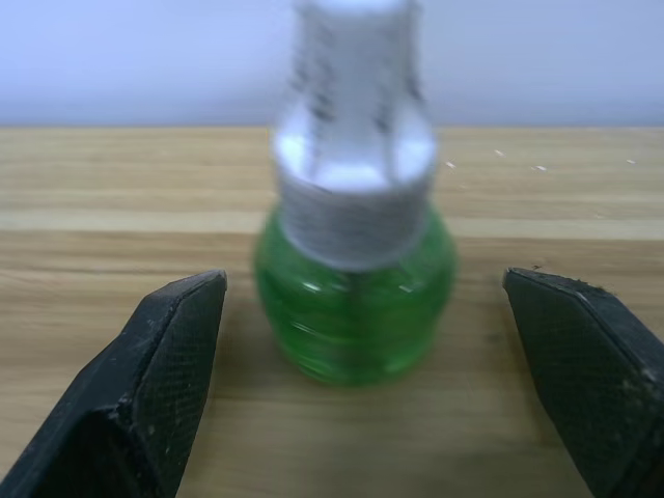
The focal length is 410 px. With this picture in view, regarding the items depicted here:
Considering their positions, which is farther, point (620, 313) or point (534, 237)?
point (534, 237)

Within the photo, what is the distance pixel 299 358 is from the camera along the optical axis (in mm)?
86

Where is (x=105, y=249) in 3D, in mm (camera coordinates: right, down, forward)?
(-70, 1, 126)

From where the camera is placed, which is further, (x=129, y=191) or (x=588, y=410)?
(x=129, y=191)

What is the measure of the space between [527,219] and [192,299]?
0.099 m

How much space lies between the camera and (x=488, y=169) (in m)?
0.137

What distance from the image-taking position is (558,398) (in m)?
0.076

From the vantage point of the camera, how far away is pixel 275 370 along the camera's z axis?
0.091 metres

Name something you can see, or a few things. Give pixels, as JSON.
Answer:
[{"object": "small green liquid bottle", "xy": [353, 311]}]

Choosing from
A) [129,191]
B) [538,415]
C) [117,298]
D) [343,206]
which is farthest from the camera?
[129,191]

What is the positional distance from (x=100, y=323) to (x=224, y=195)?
0.054 metres

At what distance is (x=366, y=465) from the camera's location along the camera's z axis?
0.079 m

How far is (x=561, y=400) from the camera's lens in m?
0.076

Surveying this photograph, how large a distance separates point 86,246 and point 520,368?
128 mm

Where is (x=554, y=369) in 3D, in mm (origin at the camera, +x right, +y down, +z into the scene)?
(42, 23, 77)

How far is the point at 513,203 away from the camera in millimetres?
127

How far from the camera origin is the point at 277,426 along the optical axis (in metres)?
0.085

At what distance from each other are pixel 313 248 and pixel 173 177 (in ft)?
0.321
